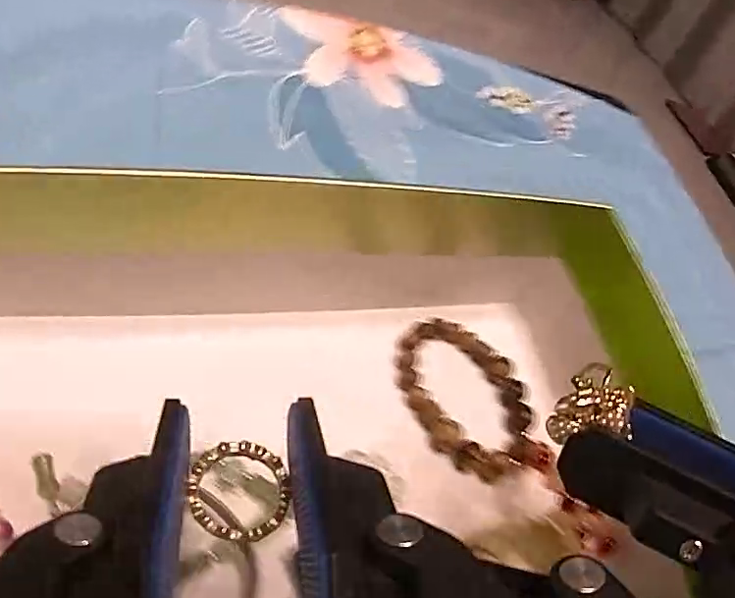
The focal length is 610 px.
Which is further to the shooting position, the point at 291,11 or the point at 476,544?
the point at 291,11

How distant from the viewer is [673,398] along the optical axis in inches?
8.27

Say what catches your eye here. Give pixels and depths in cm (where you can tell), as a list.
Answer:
- blue flowered cloth [138, 73]: 26.5 cm
- brown bead bracelet [467, 392]
- small gold studded ring [238, 490]
- green box [217, 190]: 15.5 cm

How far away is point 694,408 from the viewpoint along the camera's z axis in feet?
0.659

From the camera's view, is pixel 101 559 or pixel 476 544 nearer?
pixel 101 559

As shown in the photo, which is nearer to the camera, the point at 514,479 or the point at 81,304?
the point at 81,304

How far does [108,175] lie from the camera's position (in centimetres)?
13.7

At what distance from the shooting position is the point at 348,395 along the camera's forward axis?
0.720 ft

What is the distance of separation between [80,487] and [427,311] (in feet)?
0.503

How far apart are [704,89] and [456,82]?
224.1cm

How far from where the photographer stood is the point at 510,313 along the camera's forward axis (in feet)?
0.918

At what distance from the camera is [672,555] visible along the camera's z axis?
11.0cm

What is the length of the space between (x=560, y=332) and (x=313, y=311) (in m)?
0.113

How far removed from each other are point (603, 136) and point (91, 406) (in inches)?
16.78

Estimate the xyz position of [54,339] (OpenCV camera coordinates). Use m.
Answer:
(-0.101, 0.014, 0.178)

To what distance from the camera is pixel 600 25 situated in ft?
7.236

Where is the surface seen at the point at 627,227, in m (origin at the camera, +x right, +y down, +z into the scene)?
(0.182, -0.046, 0.388)

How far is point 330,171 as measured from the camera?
28.4 cm
